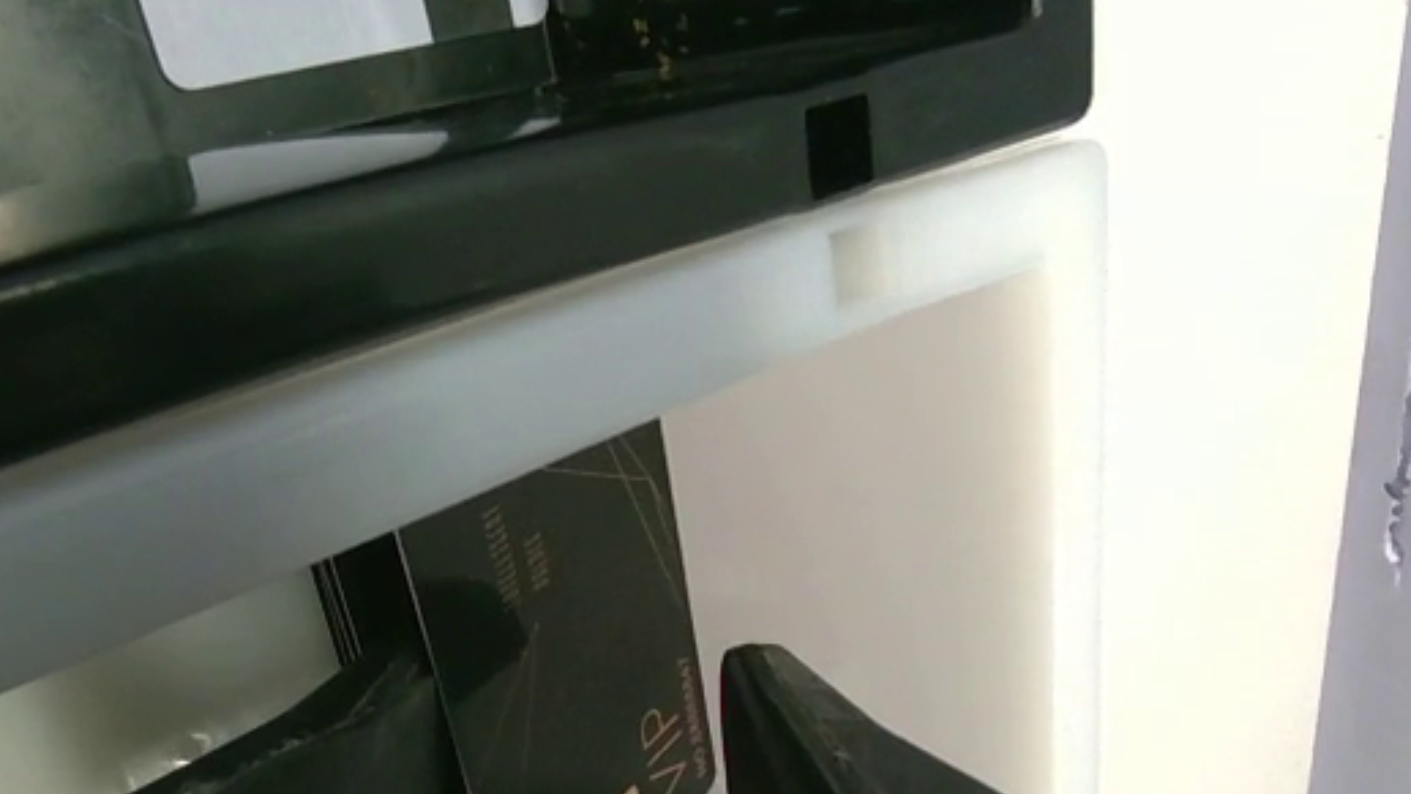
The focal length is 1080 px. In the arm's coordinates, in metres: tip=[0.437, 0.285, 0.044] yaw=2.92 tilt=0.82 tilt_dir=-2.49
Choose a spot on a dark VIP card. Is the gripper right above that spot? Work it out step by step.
Dark VIP card: at (579, 735)
Where the gripper would land: (567, 650)
Error right in the picture ≈ 0.003 m
Error up in the picture ≈ -0.015 m
Picture right, in the arm's axes = (cos(yaw), sin(yaw)) = (cos(2.92), sin(2.92)) = (-0.976, 0.220)
Picture up, in the arm's axes = (-sin(yaw), cos(yaw)) = (-0.220, -0.976)
Move = error right × picture right + error up × picture up = 0.003 × (-0.976, 0.220) + (-0.015) × (-0.220, -0.976) = (0.000, 0.015) m
Target = tip + move = (0.437, 0.285) + (0.000, 0.015) = (0.437, 0.300) m
Distance to move = √(0.000² + 0.015²) = 0.015 m
Lined up (within 0.02 m)? 0.015 < 0.02, so yes
